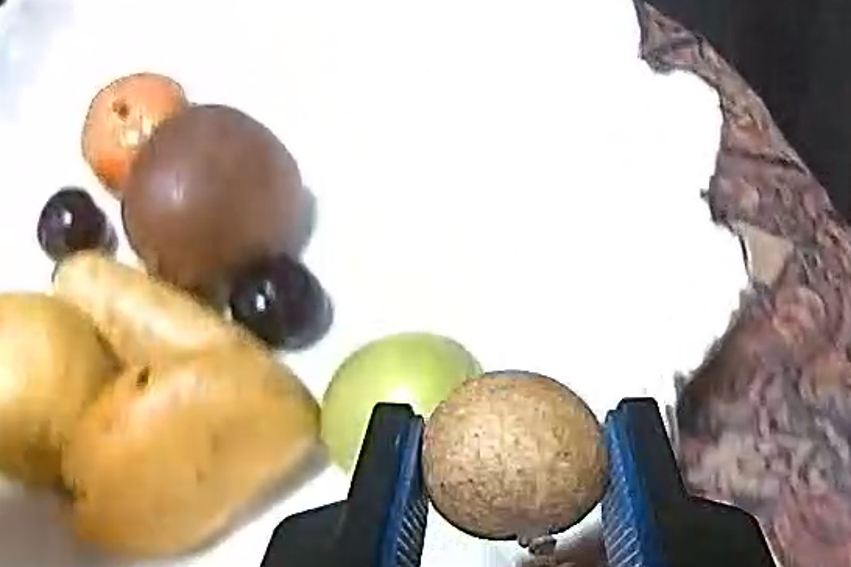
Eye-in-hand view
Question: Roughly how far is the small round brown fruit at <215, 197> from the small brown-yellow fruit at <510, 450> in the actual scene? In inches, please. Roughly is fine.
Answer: 8

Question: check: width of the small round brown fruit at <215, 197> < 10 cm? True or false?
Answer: True.

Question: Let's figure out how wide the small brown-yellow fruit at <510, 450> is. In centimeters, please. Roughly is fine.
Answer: 2

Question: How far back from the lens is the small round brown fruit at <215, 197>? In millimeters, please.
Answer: 282

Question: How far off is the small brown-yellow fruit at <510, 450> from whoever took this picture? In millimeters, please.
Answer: 105

